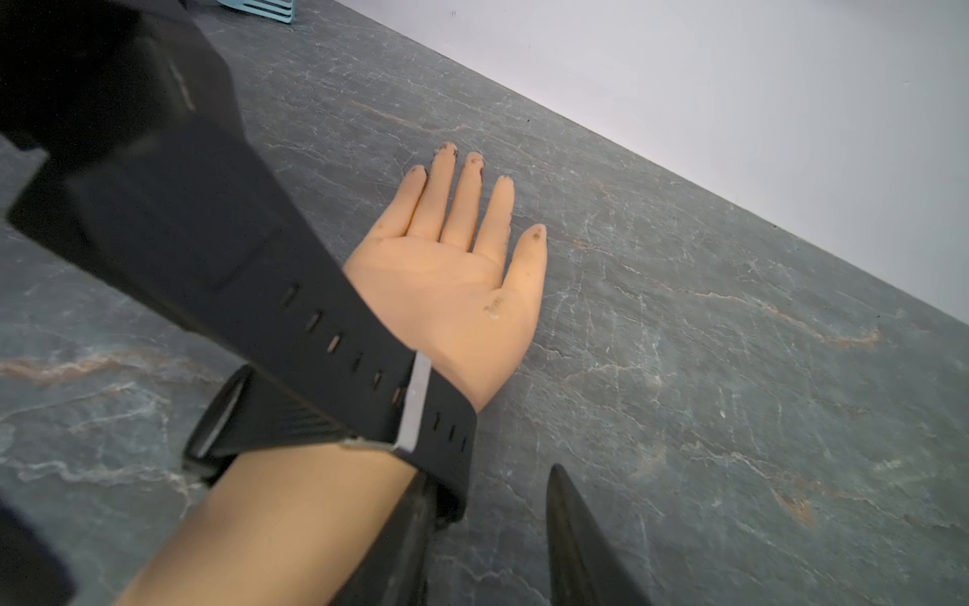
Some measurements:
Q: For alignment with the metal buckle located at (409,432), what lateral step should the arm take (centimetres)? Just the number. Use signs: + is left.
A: +2.1
